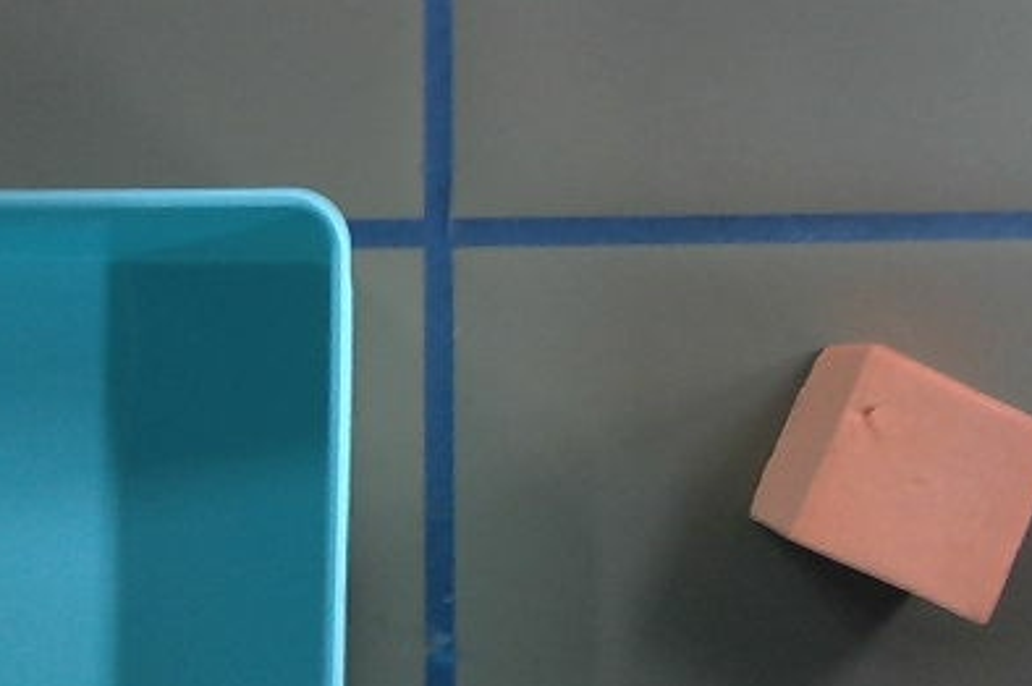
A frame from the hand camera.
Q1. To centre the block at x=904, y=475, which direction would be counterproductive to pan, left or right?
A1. Left.

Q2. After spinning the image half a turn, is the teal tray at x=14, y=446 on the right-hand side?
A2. Yes.

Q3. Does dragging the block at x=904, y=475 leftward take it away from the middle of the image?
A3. No.

